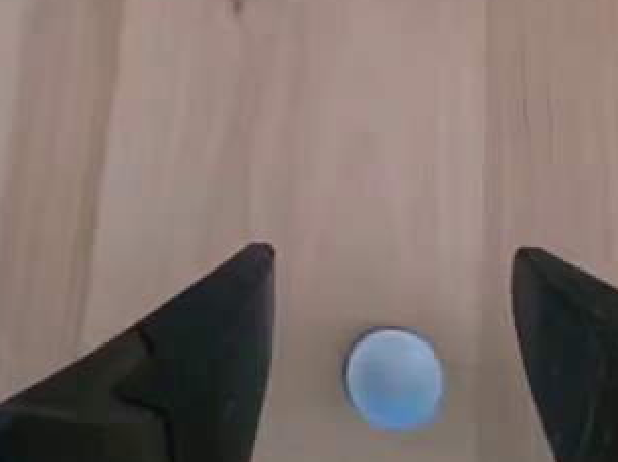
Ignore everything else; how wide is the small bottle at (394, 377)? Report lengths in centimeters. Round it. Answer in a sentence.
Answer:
For the small bottle at (394, 377), the width is 2 cm.
